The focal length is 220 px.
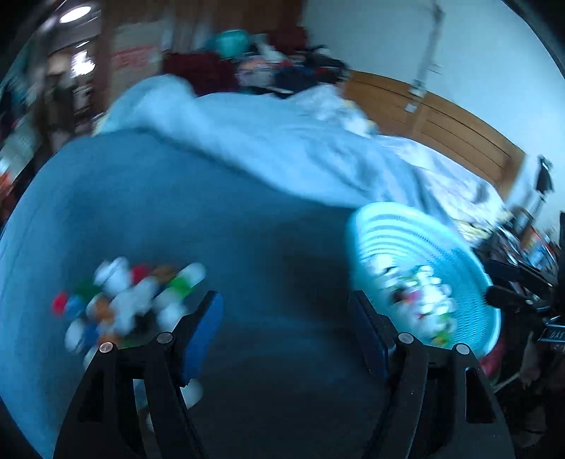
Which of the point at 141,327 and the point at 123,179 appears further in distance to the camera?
the point at 123,179

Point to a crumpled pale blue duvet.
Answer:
[283, 141]

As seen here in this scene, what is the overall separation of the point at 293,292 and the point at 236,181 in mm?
367

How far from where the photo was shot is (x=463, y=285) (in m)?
0.352

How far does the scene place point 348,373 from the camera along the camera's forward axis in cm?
24.2

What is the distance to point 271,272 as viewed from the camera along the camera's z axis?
358mm

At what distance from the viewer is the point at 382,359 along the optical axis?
6.5cm

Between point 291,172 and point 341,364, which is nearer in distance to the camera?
point 341,364

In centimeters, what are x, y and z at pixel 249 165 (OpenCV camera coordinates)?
(-9.5, -20.8, 58.0)

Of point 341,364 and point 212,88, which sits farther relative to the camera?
point 212,88

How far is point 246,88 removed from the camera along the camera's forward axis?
4.634 feet

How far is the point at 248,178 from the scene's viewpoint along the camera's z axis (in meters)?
0.596

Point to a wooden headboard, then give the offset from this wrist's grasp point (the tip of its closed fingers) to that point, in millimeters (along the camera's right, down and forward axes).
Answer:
(441, 120), offset (955, -747, 766)

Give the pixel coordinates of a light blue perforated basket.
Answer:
(367, 226)

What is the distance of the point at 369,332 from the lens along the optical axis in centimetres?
8.2

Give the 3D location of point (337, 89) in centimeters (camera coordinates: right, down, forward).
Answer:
(40.8, -112.9, 132.6)

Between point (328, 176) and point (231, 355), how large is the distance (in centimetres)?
53.8

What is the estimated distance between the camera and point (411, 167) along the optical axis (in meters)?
0.647

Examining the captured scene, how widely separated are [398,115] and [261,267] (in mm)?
1390

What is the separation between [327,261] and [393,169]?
448 millimetres
